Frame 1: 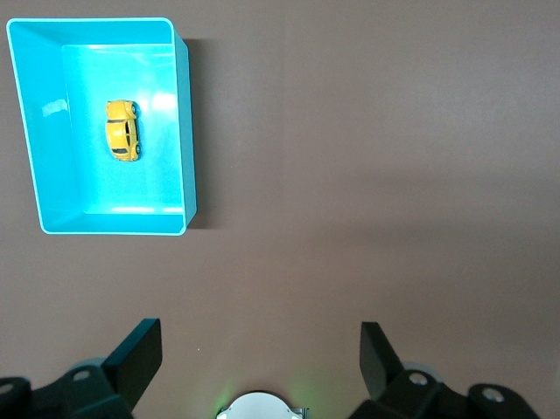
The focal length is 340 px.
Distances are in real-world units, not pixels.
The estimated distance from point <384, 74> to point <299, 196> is 0.259 m.
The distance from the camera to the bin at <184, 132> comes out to 0.542 m.
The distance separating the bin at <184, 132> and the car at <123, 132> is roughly 0.118 m.
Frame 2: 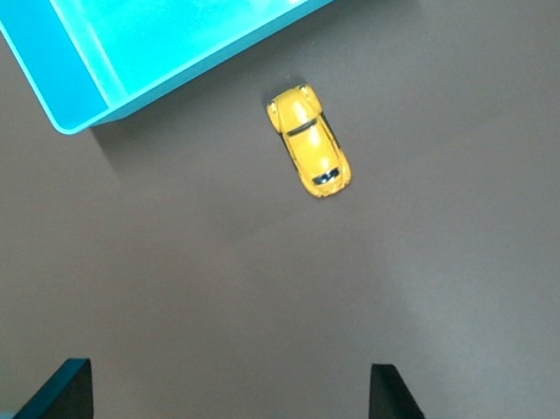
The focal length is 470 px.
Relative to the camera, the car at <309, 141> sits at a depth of 0.427 m.
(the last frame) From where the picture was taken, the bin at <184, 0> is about 0.441 m away.
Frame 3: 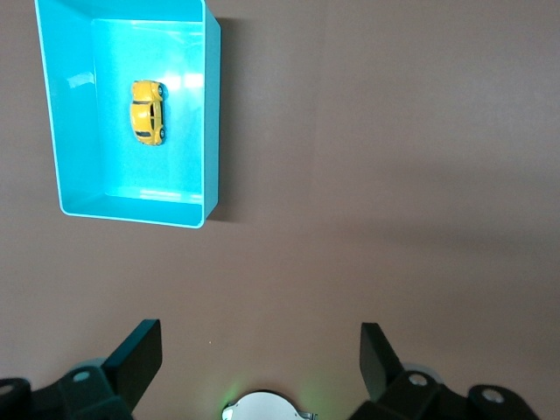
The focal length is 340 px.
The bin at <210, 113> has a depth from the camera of 0.511 m.
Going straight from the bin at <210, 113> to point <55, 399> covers 0.461 m.
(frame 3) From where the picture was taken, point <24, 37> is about 0.573 m away.
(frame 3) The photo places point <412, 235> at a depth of 0.586 m.
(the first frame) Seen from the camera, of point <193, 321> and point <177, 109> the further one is point <193, 321>.
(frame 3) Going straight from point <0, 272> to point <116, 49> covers 0.530 m.
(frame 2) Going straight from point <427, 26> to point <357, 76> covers 0.075 m.
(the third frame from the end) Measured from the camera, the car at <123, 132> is 0.573 m away.
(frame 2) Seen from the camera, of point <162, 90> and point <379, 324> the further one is point <379, 324>.
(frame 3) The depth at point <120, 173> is 0.619 m.
